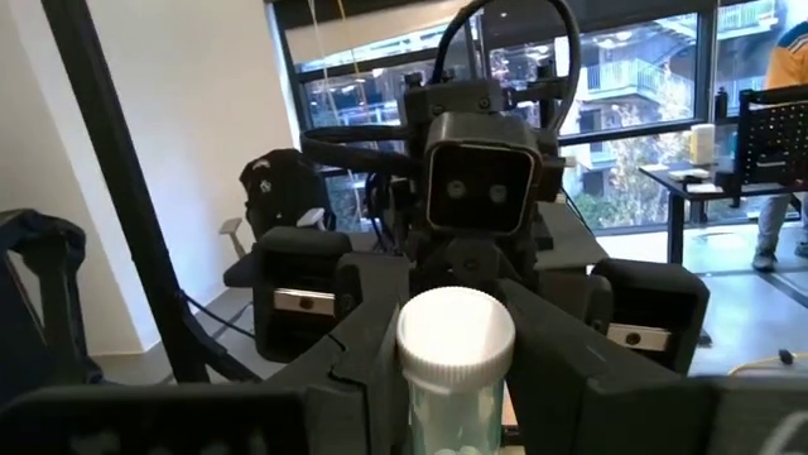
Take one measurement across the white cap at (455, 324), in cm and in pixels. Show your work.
Real size ≈ 2.4 cm
Edges: (455, 287), (455, 391)
Size in the image = 391 − 287 = 104 px
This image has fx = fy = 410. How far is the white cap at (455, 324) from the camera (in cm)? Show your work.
Depth = focal length × real size ÷ size in the image = 410 × 2.4 ÷ 104 = 9.5 cm
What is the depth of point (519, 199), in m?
0.17
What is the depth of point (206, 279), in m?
3.13
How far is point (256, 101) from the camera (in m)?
3.29
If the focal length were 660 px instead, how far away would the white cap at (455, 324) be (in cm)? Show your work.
Depth = focal length × real size ÷ size in the image = 660 × 2.4 ÷ 104 = 15.2 cm
